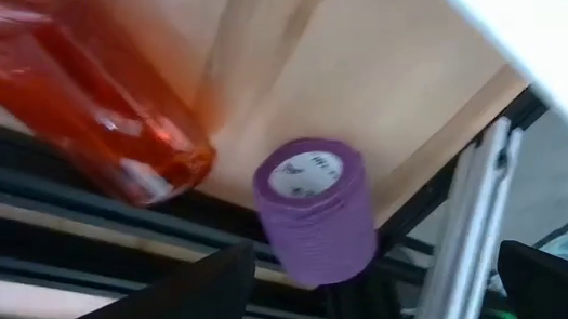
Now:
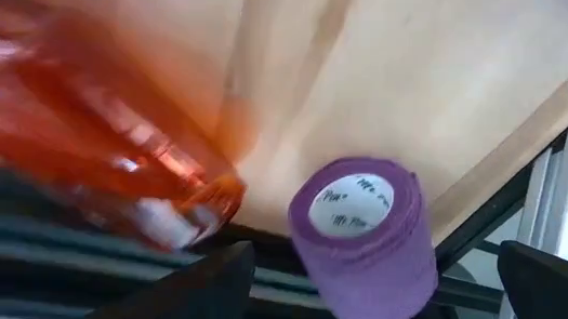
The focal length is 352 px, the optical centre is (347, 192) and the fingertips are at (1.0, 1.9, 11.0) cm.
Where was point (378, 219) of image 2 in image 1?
[328, 185]
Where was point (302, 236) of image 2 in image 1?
[262, 195]
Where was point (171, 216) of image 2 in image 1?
[148, 175]
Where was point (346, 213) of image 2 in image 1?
[302, 186]
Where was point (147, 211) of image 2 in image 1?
[127, 169]
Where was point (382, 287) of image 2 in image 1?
[328, 241]
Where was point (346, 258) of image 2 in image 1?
[298, 214]
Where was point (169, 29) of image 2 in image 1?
[163, 15]
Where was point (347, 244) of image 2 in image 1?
[300, 203]
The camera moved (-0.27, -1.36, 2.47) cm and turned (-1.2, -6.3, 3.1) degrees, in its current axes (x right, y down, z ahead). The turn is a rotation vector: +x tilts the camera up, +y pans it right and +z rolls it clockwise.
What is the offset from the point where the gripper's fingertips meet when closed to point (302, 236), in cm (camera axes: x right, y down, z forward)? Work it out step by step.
Same point in image 1: (262, 195)
Lens distortion: small
Without the rotation = (262, 195) rotated by (1.2, 6.3, -3.1) degrees = (302, 191)
Disparity in y = 191 - 236 = -45 px
Pixels from centre = 191 - 192 = -1 px
Depth = (focal length * move down - pixels from centre * move ahead) / disparity = (352 * (-1.36) - (-1) * 2.47) / (-45) = (-478.72 - (-2.47)) / (-45) = -476.25 / (-45) = 10.6 cm
Right of the camera = (x - centre x) * depth / focal length = (302 - 347) * 10.6 / 352 = -1.4 cm
Down from the camera = (y - centre y) * depth / focal length = (236 - 192) * 10.6 / 352 = 1.3 cm
From the fingertips = (right, down, depth) - fingertips = (-1.4, 1.3, 10.6) - (1.0, 1.9, 11.0) = (-2.4, -0.6, -0.4) cm
Between the fingers? maybe
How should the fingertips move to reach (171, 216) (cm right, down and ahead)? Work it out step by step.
Same point in image 1: (148, 175)
Lens distortion: small
Without the rotation = (148, 175) rotated by (1.2, 6.3, -3.1) degrees = (195, 178)
Disparity in y = 178 - 216 = -38 px
Pixels from centre = 178 - 192 = -14 px
Depth = (focal length * move down - pixels from centre * move ahead) / disparity = (352 * (-1.36) - (-14) * 2.47) / (-38) = (-478.72 - (-34.58)) / (-38) = -444.14 / (-38) = 11.7 cm
Right of the camera = (x - centre x) * depth / focal length = (171 - 347) * 11.7 / 352 = -5.8 cm
Down from the camera = (y - centre y) * depth / focal length = (216 - 192) * 11.7 / 352 = 0.8 cm
From the fingertips = (right, down, depth) - fingertips = (-5.8, 0.8, 11.7) - (1.0, 1.9, 11.0) = (-6.8, -1.1, 0.7) cm
Between the fingers? no
